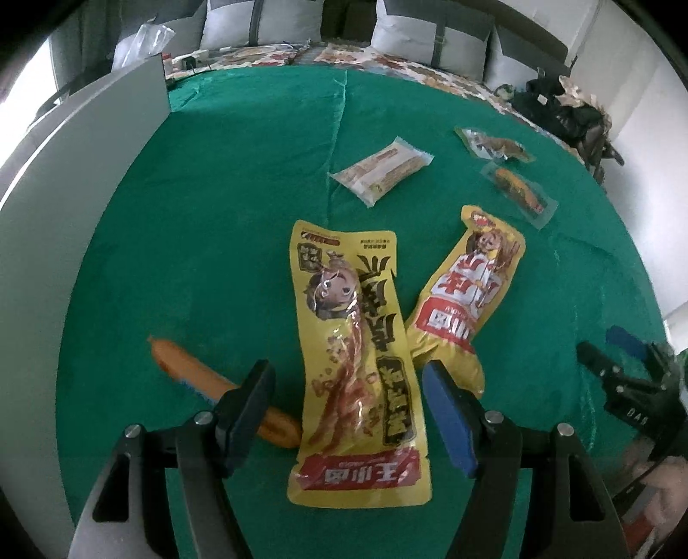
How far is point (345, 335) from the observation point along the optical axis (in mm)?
134

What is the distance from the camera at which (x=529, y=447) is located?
61 mm

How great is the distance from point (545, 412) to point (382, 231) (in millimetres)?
180

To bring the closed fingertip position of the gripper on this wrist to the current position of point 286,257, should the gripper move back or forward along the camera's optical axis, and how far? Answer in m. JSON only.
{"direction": "forward", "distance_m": 0.030}

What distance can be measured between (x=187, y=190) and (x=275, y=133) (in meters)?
0.108

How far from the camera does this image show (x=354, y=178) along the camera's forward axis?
186 millimetres

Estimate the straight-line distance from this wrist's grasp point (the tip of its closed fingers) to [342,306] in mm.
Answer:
31

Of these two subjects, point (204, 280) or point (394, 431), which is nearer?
point (394, 431)

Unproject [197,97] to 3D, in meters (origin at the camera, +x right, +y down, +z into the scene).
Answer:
(-0.223, -0.295, 0.263)

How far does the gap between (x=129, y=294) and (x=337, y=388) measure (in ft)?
0.481

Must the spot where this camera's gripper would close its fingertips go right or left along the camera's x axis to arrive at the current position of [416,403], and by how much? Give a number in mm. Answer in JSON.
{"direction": "right", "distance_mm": 35}

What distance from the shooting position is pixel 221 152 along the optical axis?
7.99 inches

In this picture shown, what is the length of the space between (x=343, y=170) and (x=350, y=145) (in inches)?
2.42

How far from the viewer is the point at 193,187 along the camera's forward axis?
0.586 feet

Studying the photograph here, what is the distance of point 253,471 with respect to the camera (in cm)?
10.4

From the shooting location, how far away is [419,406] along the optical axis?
0.121 meters

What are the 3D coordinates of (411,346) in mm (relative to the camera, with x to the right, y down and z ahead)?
(34, 27, 135)

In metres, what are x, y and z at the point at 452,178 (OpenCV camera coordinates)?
(0.105, -0.117, 0.231)

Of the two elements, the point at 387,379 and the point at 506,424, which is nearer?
the point at 506,424

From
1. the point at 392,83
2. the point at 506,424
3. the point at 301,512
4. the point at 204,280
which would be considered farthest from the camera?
the point at 392,83

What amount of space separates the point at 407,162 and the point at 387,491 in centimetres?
23.6

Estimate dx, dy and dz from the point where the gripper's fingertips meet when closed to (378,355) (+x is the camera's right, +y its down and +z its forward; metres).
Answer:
(0.016, -0.005, 0.001)

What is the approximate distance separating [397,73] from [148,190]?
84.5 centimetres

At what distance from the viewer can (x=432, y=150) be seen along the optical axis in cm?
25.1

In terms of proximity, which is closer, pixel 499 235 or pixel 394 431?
pixel 394 431

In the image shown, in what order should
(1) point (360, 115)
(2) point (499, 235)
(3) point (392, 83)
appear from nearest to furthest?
(2) point (499, 235), (1) point (360, 115), (3) point (392, 83)

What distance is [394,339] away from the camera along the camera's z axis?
0.138 metres
